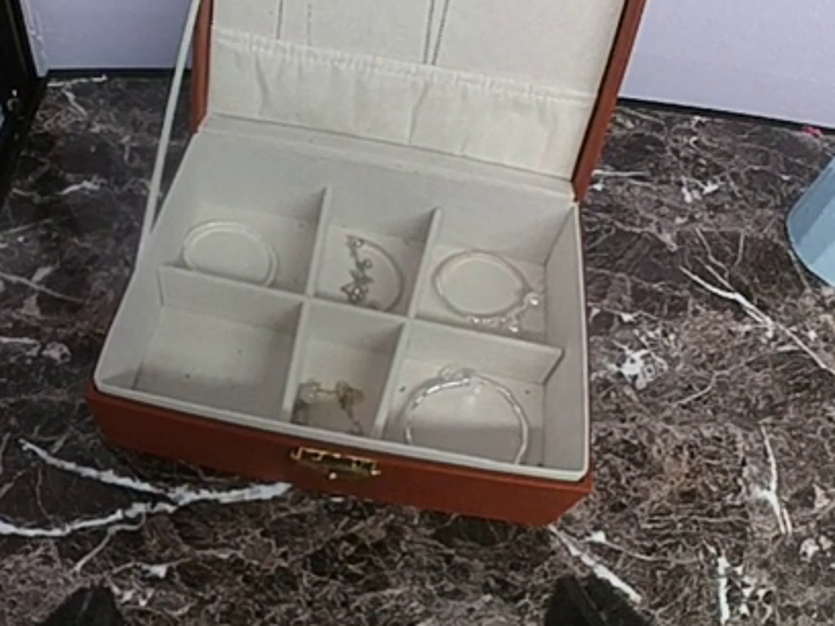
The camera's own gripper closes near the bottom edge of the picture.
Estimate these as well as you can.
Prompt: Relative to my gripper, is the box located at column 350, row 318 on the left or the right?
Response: right

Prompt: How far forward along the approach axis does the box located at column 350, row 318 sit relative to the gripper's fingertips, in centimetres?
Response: 25.2 cm

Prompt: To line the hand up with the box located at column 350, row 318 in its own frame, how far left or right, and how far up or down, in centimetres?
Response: 1.1 cm to the right, 9.1 cm down

